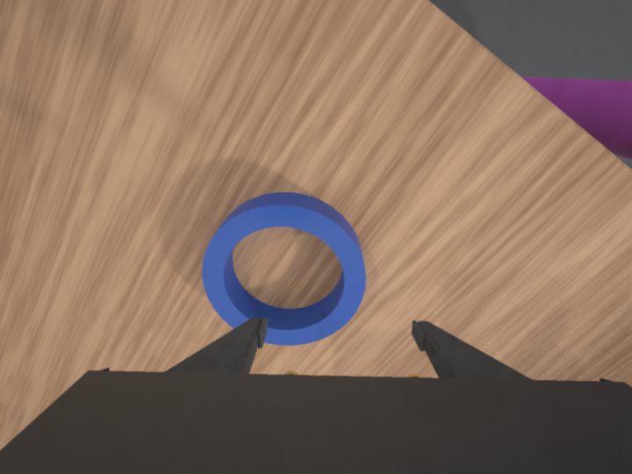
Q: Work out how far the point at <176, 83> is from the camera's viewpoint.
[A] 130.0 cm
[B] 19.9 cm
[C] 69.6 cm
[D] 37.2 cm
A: [B]
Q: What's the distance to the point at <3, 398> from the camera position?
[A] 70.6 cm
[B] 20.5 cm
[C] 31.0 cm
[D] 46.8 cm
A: [C]
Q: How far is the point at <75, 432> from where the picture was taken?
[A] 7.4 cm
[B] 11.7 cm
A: [A]
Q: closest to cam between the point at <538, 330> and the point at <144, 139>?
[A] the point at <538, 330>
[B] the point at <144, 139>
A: [B]
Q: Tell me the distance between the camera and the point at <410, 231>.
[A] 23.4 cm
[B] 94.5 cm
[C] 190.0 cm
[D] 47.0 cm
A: [A]
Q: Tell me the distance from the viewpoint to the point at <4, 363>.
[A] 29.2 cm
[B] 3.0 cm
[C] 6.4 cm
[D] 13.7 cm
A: [A]
